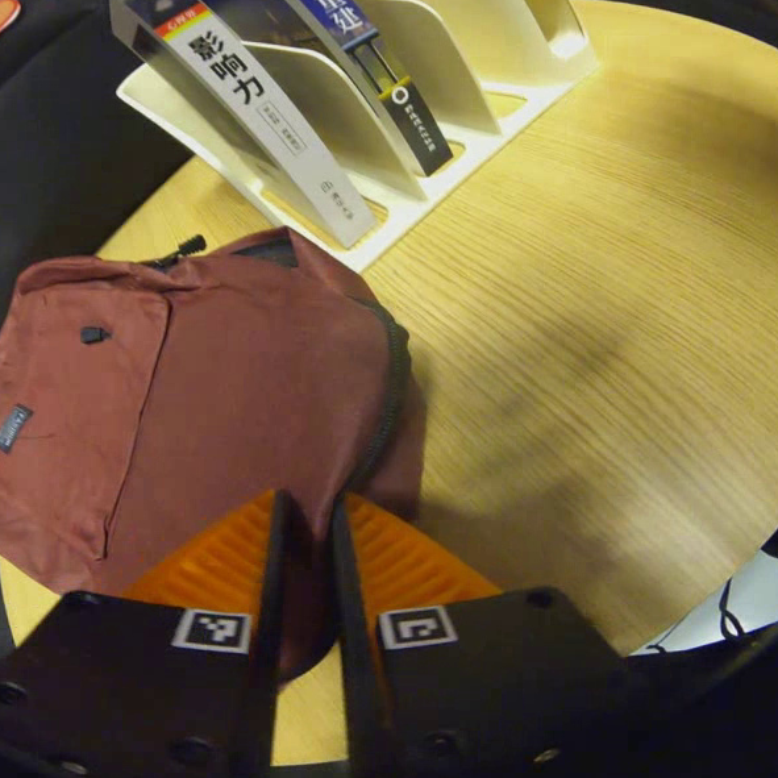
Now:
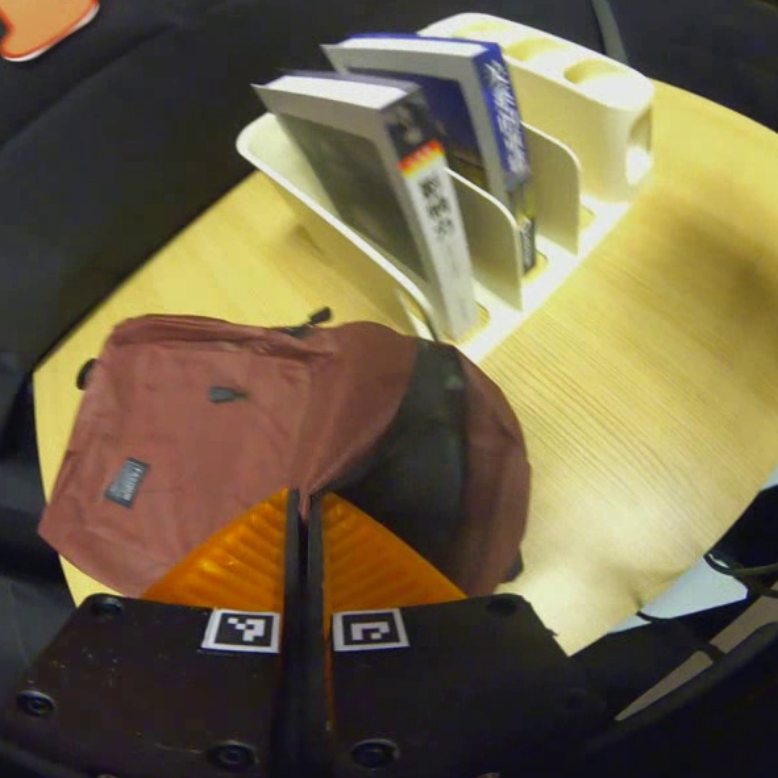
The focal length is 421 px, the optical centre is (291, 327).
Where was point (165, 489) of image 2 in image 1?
[41, 435]
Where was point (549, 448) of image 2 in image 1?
[461, 373]
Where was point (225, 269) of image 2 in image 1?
[162, 229]
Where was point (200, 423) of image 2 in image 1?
[71, 361]
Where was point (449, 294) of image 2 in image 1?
[299, 173]
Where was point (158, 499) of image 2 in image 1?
[34, 445]
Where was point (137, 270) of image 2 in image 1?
[101, 247]
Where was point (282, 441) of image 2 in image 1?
[130, 373]
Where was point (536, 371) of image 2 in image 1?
[444, 268]
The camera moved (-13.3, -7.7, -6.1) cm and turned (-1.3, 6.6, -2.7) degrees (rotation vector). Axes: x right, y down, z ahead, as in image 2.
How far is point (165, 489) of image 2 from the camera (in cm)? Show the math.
Match in image 1: (41, 435)
Lens distortion: too large to triangulate
Depth ≈ 32.3 cm
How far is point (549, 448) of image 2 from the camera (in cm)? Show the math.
Match in image 1: (461, 373)
Lens distortion: too large to triangulate
Depth ≈ 25.7 cm
